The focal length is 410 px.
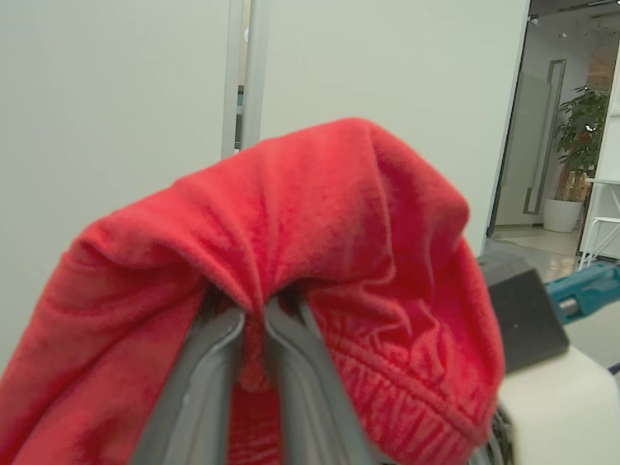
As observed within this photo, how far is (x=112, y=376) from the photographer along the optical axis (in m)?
0.082

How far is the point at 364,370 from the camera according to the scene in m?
0.096

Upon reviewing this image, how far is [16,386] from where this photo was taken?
8.2 cm

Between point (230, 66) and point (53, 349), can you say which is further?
point (230, 66)

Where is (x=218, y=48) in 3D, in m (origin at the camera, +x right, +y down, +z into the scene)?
(-0.168, -0.342, 0.739)

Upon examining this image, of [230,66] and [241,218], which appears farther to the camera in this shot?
[230,66]

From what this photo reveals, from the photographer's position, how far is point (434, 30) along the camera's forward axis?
111.9 cm

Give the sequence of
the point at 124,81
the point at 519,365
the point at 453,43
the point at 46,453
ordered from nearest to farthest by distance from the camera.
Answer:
the point at 46,453 < the point at 519,365 < the point at 124,81 < the point at 453,43

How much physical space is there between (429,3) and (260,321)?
1.214 m

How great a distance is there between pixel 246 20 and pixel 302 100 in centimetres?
19.9

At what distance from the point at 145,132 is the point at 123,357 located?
2.212 ft

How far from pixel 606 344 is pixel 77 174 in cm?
102.2

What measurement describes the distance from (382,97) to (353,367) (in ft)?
3.371

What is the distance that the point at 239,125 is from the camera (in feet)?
2.660

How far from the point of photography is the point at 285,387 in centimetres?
6.9

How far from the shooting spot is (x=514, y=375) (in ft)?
0.436

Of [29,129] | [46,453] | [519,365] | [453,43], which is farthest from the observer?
[453,43]

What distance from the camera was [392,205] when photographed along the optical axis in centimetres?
9.9

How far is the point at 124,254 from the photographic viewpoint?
0.247 feet

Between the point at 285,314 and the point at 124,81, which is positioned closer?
the point at 285,314

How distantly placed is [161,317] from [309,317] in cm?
3.2

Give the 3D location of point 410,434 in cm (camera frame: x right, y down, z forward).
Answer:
(2.3, 4.6, 9.4)

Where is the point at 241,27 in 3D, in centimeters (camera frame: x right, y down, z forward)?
(-12.8, -38.9, 76.3)
